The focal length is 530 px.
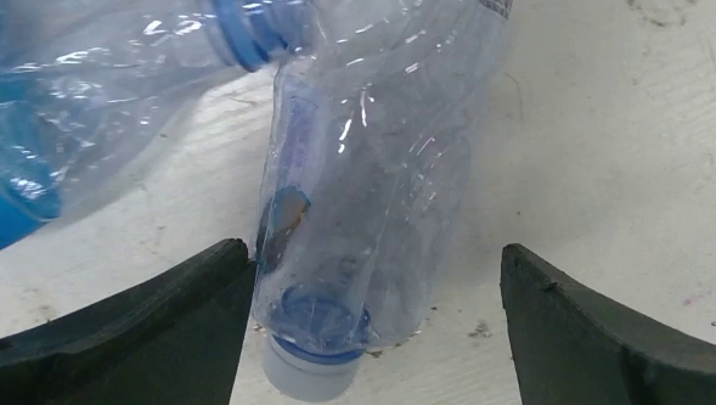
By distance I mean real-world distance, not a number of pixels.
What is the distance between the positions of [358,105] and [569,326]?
78 mm

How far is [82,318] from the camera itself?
0.304 ft

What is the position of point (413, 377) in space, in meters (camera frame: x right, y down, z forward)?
(0.022, 0.067, 0.202)

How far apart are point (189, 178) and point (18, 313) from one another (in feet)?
0.27

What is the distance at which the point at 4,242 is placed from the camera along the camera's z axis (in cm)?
15.1

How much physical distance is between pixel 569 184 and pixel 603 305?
0.10 m

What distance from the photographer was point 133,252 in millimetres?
192

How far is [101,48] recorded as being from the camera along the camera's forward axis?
0.14 metres

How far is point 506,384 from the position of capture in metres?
0.20

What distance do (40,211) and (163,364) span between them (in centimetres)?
7.4

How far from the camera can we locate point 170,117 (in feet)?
0.58

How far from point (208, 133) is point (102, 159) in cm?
3.6

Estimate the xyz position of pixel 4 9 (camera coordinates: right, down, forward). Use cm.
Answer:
(-9.9, -5.5, 15.2)

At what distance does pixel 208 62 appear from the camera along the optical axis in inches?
5.66

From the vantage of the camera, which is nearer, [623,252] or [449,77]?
[449,77]

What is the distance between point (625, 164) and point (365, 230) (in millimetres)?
101

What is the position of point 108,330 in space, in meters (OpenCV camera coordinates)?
(-0.039, 0.020, 0.085)

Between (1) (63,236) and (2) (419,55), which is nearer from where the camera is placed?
(2) (419,55)

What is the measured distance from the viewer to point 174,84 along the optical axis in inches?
5.93

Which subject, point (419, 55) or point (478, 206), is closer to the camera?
point (419, 55)

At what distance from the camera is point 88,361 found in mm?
76
